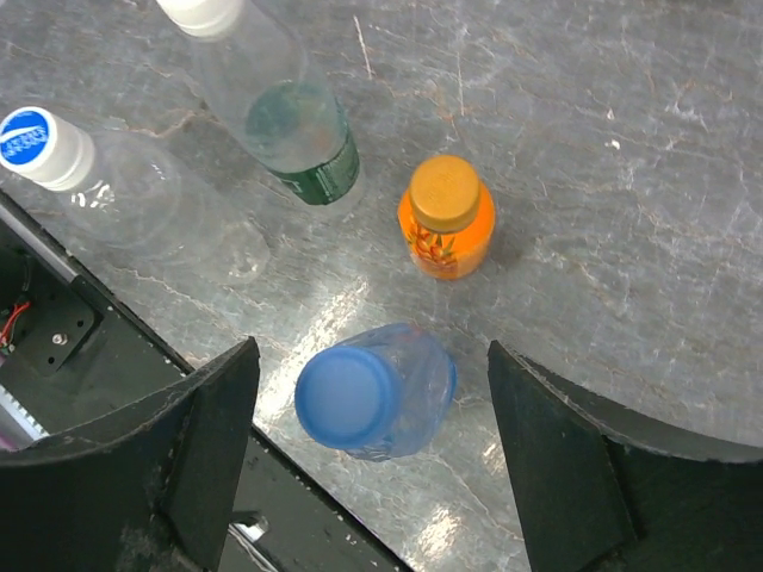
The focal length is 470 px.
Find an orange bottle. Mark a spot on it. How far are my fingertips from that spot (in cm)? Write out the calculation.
Where the fingertips would meet: at (373, 352), depth ≈ 14.9 cm
Orange bottle: at (446, 213), depth ≈ 25.4 cm
Forward = object depth − fingertip depth = 25.4 − 14.9 = 10.5 cm
Right of the fingertips ≈ 3.9 cm
Down from the fingertips ≈ -6.0 cm
Distance = √(forward² + right² + down²) = √(10.5² + 3.9² + (-6.0)²) = 12.7 cm
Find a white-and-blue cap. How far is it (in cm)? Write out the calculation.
Pixel: (43, 148)
Opposite edges: (28, 179), (59, 118)
Size in pixels = √((59 − 28)² + (179 − 118)²) = 68 px
True size ≈ 2.9 cm
Distance = focal length × true size ÷ size in pixels = 470 × 2.9 ÷ 68 = 20.0 cm
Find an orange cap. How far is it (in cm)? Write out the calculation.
Pixel: (444, 190)
Opposite edges: (442, 231), (446, 155)
Size in pixels = √((446 − 442)² + (231 − 155)²) = 76 px
True size ≈ 4.2 cm
Distance = focal length × true size ÷ size in pixels = 470 × 4.2 ÷ 76 = 26.0 cm
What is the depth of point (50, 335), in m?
0.403
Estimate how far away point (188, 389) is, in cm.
10.2
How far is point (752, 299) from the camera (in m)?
0.329
